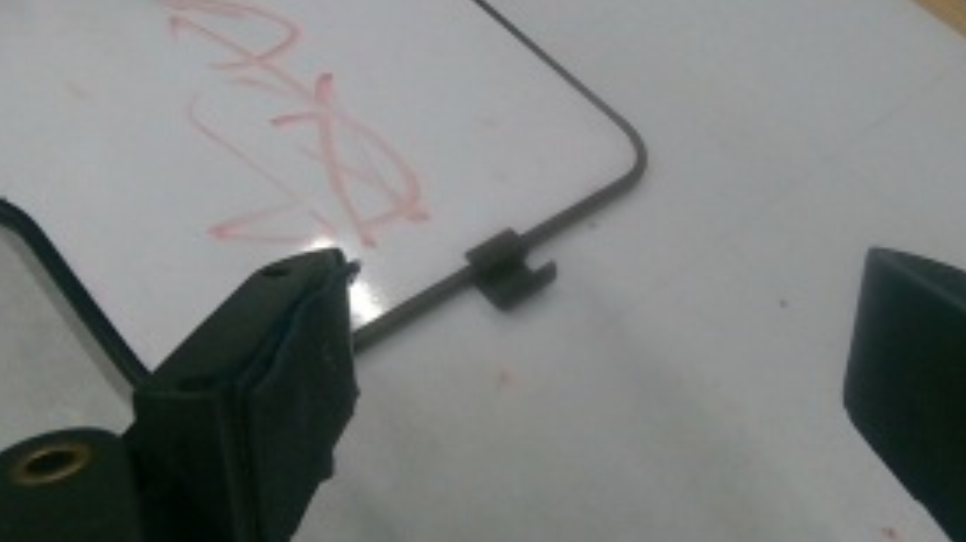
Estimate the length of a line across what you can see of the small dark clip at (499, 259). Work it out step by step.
Physical span ≈ 1.8 cm
Opposite edges: (482, 242), (532, 292)
Apparent span = √((532 − 482)² + (292 − 242)²) = 71 px
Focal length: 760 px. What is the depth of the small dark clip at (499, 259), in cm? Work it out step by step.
Distance from the camera = focal length × physical span / apparent span = 760 × 1.8 / 71 = 19.3 cm
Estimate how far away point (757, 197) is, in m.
0.251
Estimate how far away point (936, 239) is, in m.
0.264
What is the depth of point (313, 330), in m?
0.086
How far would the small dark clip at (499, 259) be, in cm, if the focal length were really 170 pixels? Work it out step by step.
Distance from the camera = focal length × physical span / apparent span = 170 × 1.8 / 71 = 4.3 cm
